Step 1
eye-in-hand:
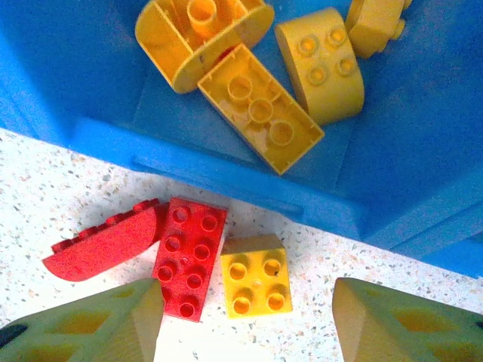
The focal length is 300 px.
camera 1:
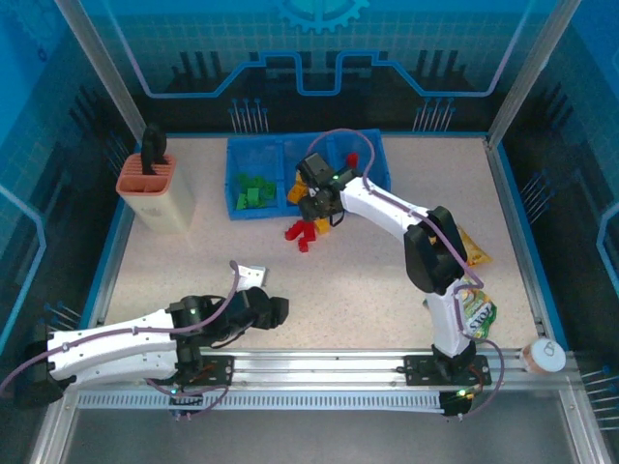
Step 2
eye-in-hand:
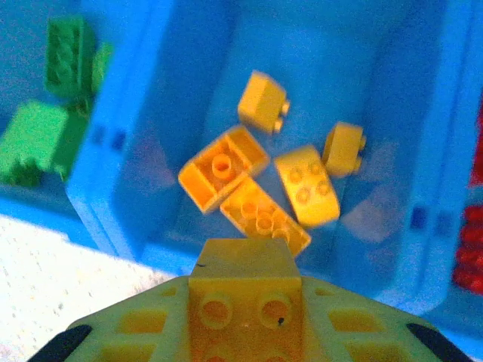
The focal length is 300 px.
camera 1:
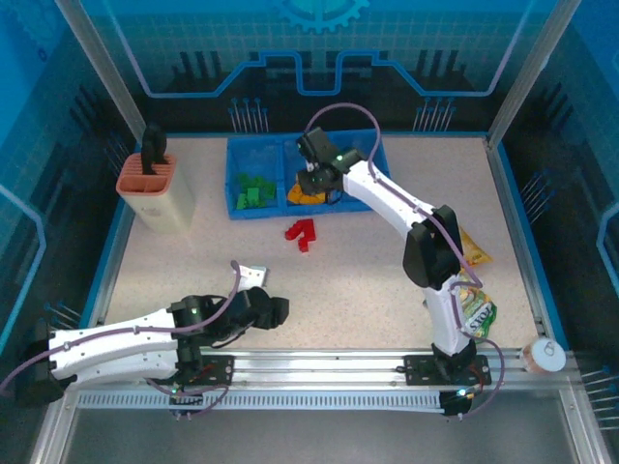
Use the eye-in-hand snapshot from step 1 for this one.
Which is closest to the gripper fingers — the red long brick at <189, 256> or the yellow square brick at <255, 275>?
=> the yellow square brick
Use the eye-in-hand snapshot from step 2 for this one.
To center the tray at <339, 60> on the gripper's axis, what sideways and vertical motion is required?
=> right 8 centimeters, then up 6 centimeters
